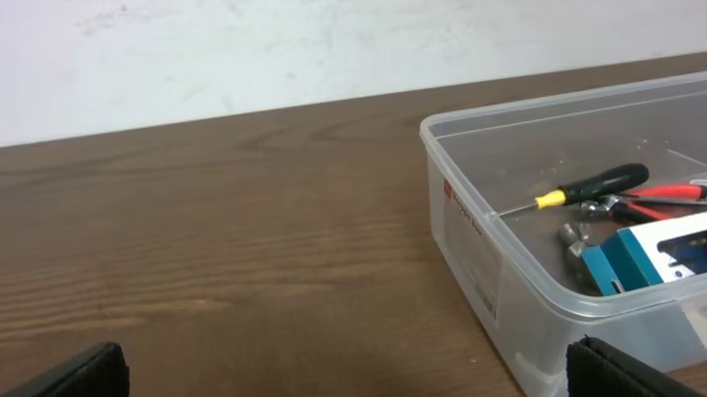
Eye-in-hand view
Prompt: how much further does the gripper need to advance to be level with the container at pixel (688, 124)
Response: Roughly 29.8 centimetres

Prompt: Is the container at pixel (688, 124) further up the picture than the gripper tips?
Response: Yes

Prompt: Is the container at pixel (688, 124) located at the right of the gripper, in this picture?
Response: Yes

